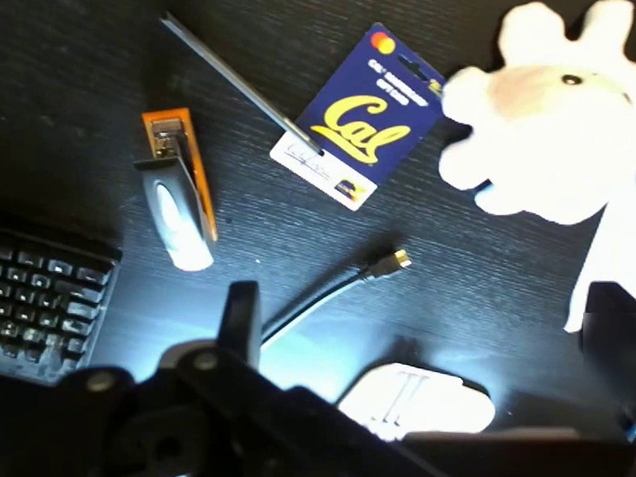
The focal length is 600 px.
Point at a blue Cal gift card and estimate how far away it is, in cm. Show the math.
Pixel: (372, 114)
Opposite edges: (312, 184), (419, 56)
Size in the image = sqrt((419 - 312)^2 + (184 - 56)^2) = 167 px
True size: about 13.2 cm
Depth = focal length * true size / size in the image = 600 * 13.2 / 167 = 47.4 cm
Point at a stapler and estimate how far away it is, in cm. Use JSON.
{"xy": [174, 171], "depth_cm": 40.1}
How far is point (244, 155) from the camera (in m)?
0.489
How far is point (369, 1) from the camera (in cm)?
42.5
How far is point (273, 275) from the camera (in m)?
0.565
